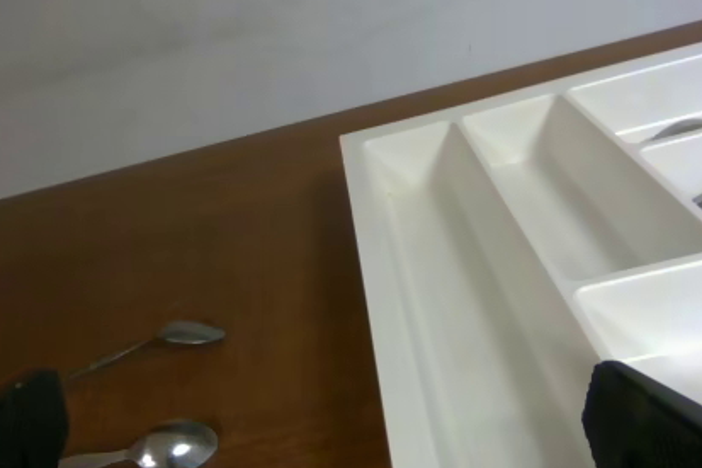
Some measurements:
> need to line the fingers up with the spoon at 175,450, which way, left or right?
left
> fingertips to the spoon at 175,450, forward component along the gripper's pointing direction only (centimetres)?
about 12.7 cm
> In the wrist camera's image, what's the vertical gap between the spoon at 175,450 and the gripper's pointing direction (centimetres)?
16.9 cm down
